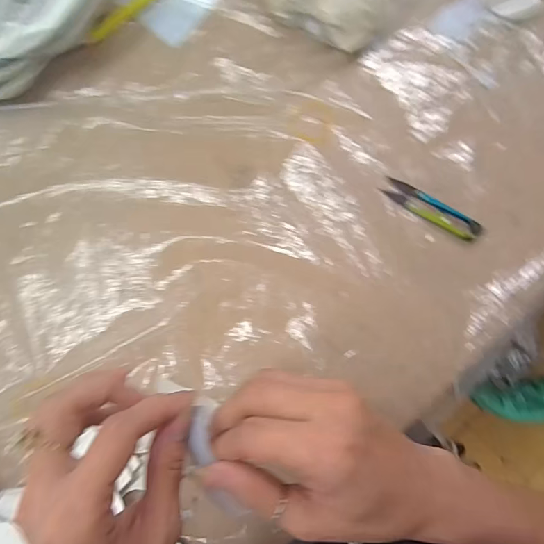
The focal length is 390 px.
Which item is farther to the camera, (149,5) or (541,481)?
(541,481)

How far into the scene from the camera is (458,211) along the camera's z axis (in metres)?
0.377

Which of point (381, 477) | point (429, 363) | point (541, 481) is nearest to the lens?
point (381, 477)

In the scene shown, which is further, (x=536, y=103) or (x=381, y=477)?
(x=536, y=103)

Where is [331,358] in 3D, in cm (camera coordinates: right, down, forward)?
(5.4, 8.2, 36.4)

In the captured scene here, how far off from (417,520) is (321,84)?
1.244 ft

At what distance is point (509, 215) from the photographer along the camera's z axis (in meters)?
0.382

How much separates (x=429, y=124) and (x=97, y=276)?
1.163 feet

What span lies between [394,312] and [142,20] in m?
0.392

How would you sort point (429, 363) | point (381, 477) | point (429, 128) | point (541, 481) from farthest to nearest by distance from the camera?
point (541, 481) → point (429, 128) → point (429, 363) → point (381, 477)

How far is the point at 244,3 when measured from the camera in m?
0.418

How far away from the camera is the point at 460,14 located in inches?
16.43

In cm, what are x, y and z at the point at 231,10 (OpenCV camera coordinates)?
(-4.4, -26.4, 41.9)

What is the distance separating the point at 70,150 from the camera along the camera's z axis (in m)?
0.373

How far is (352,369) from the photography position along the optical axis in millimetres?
360

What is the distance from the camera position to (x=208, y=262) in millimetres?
380

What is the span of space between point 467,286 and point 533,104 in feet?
0.618

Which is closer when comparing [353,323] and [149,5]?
[353,323]

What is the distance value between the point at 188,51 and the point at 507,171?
0.335m

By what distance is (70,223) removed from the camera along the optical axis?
388 mm

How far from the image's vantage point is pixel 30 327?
1.226ft

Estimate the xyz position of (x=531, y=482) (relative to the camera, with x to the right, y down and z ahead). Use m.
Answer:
(0.646, 0.533, 0.991)

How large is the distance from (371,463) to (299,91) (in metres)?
0.353
